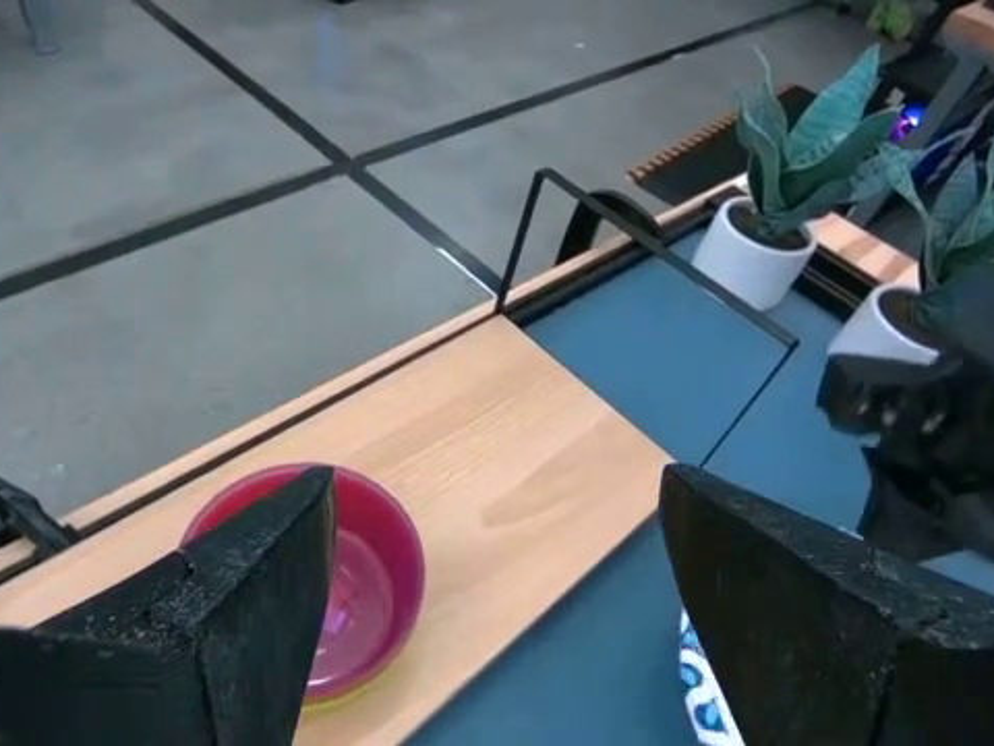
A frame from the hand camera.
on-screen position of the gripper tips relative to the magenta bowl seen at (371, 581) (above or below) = above
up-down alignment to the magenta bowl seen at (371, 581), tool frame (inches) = down: 6.6
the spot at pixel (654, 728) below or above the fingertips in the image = below
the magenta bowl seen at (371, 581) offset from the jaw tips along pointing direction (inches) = 8.0
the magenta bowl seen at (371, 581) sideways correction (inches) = left: 1.8
